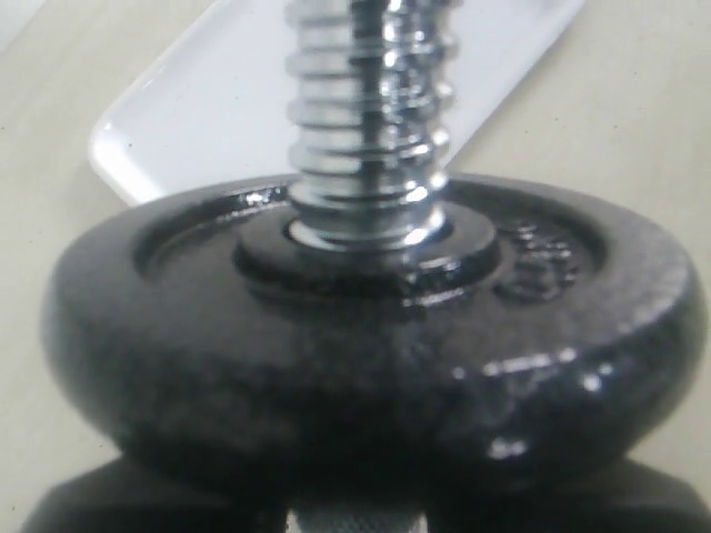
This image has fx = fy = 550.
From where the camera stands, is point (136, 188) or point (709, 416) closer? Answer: point (709, 416)
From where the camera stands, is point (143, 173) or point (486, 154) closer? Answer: point (486, 154)
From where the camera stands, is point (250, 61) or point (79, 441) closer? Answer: point (79, 441)
